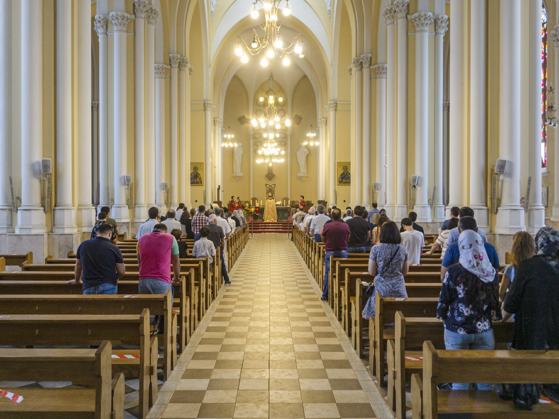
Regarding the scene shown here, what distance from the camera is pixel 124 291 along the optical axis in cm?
685

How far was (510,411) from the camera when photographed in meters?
3.30

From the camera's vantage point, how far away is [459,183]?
10417 mm

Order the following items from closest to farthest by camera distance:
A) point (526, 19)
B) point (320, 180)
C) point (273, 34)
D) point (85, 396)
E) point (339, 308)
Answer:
1. point (85, 396)
2. point (339, 308)
3. point (526, 19)
4. point (273, 34)
5. point (320, 180)

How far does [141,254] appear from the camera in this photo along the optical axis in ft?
20.4

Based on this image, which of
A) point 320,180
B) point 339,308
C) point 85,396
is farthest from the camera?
point 320,180

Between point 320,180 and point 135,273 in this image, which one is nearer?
point 135,273

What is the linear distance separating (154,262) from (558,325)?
4.45m

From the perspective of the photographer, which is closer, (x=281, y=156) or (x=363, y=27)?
(x=363, y=27)

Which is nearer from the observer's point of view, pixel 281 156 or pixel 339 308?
pixel 339 308

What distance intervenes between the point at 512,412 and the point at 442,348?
1391 mm

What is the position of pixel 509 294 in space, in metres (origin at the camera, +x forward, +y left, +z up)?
(3.60, -1.68, -0.62)

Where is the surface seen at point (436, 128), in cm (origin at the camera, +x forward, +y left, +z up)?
(1522, -486, 251)

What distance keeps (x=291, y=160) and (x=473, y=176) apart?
33.1 m

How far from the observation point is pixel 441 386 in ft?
15.5

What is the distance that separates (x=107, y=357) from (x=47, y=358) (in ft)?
1.20

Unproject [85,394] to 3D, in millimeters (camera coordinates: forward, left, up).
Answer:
(3499, 1392, -1333)

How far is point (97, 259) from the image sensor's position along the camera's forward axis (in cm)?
566

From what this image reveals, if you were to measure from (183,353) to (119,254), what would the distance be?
5.19 feet

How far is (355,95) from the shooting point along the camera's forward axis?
20738 mm

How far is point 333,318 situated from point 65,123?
6768mm

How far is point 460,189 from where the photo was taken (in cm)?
1042

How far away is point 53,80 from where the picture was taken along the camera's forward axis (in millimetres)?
10103
